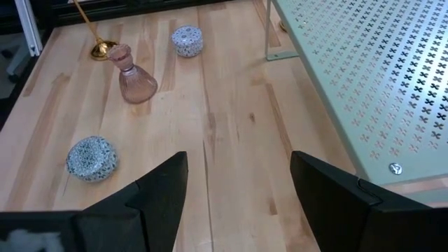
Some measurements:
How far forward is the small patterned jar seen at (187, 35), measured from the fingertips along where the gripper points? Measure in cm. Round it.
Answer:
The remaining forward travel before the fingers are even with the small patterned jar seen at (187, 35) is 39 centimeters.
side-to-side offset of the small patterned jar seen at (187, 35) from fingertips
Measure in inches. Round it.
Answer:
The sideways correction needed to align the end effector with the small patterned jar seen at (187, 35) is 3 inches to the left.
